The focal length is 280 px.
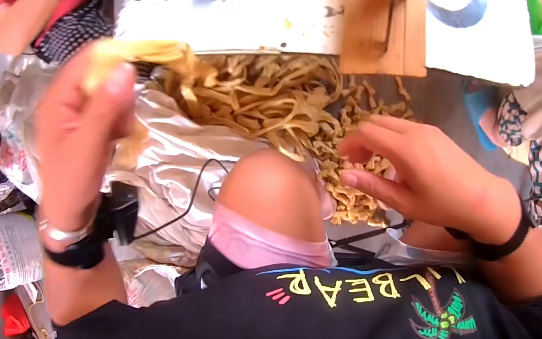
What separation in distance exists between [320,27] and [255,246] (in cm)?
26.7

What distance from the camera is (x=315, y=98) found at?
70.4 centimetres

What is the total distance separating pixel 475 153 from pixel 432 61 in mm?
605

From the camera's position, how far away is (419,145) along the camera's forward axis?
0.613 ft

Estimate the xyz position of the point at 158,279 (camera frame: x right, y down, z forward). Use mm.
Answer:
(-297, 273, 640)

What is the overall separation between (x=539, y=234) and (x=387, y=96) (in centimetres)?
59.6

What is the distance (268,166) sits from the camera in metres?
0.352

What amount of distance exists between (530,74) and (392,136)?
0.255 metres

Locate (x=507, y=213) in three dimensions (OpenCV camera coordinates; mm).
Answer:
(191, 36, 166)

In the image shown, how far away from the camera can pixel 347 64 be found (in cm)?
25.0

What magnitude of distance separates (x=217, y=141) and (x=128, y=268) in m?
0.424

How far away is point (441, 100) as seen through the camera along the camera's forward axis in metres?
0.686

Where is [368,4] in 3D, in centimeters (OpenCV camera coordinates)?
(9.2, -16.9, 23.7)

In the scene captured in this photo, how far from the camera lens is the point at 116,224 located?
0.236 m

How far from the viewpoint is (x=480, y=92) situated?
0.622 meters

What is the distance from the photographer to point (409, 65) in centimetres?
23.8

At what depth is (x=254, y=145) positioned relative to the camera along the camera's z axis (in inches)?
25.95
